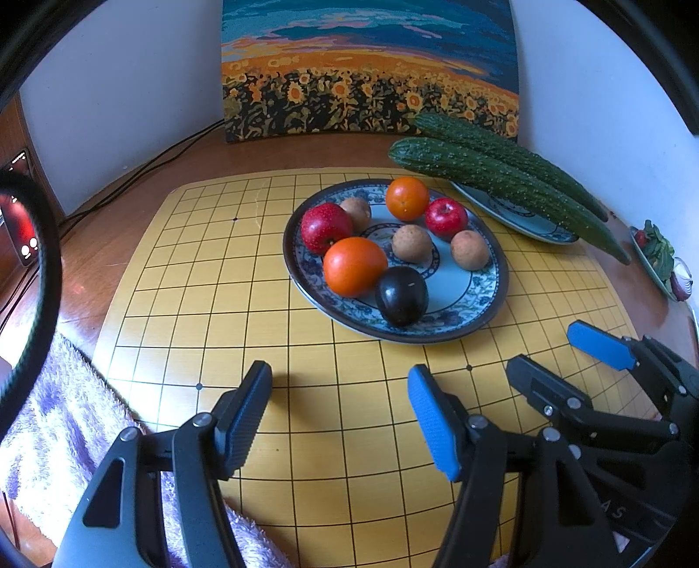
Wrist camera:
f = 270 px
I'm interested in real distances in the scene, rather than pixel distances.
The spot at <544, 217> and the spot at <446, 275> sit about 13.2 cm from each other.
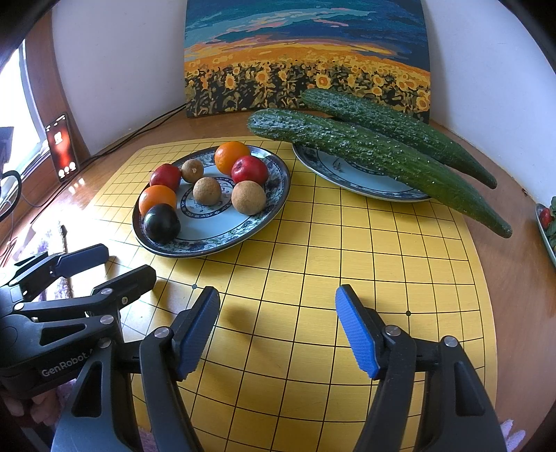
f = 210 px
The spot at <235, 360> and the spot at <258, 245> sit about 8.1 cm from each other.
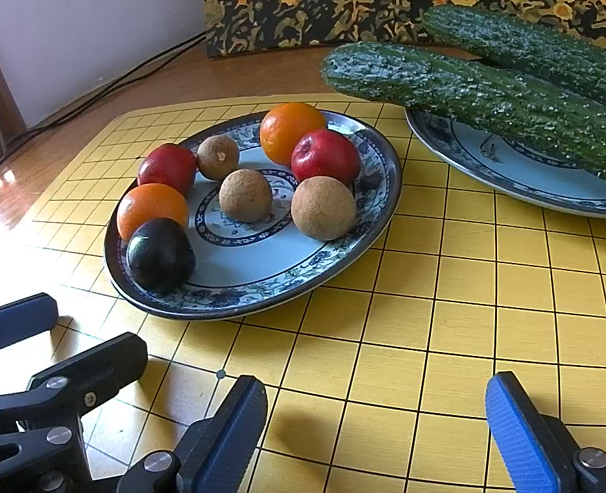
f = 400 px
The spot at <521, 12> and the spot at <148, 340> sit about 39.8 cm from each other.
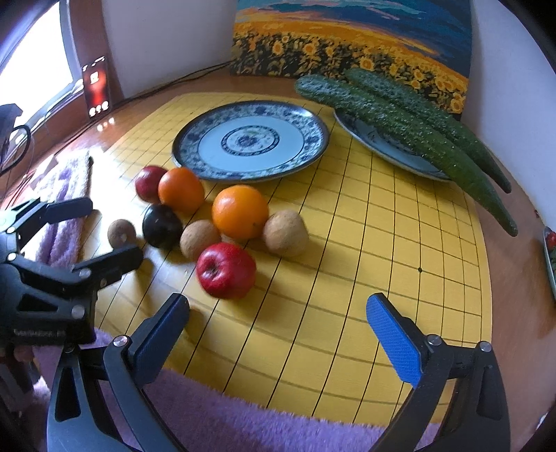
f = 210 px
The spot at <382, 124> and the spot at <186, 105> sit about 27.4 cm from each other.
